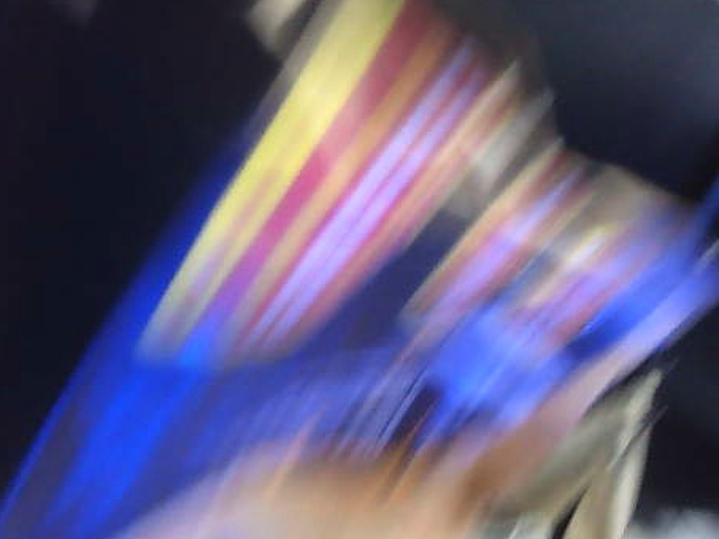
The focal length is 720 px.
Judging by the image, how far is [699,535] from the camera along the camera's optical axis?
778 mm

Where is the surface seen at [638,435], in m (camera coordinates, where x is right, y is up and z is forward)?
(0.276, -0.165, 0.718)

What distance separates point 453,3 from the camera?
55.0 centimetres

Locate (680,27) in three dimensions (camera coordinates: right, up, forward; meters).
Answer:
(0.281, 0.212, 0.654)

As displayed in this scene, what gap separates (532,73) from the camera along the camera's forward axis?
0.60 meters

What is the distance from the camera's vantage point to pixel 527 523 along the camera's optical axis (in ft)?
2.02

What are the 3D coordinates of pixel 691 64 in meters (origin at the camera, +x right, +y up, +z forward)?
(0.301, 0.186, 0.675)

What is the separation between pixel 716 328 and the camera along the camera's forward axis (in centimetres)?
76.2

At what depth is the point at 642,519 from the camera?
2.627 feet

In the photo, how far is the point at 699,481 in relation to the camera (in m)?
0.80

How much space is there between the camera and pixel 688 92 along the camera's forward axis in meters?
0.69

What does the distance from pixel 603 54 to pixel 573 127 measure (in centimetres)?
6.3

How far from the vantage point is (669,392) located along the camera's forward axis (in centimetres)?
78.7
